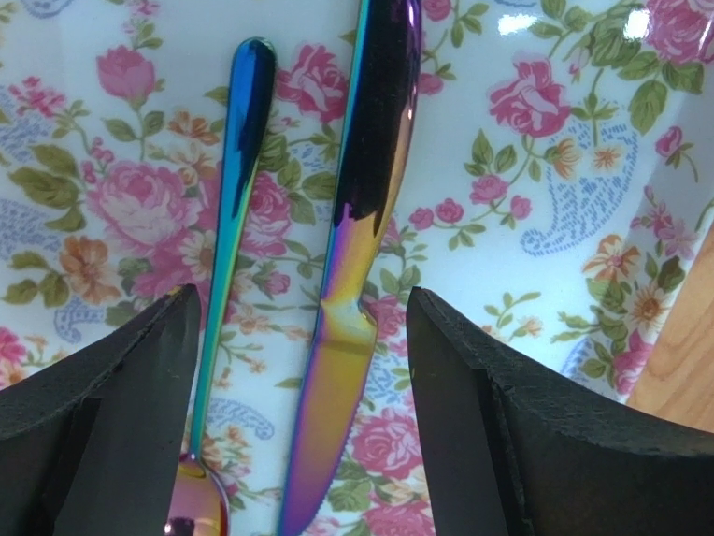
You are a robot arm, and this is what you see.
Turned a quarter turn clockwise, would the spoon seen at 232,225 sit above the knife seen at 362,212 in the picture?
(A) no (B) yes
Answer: B
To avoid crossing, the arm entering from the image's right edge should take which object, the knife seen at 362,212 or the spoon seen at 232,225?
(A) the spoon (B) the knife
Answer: B
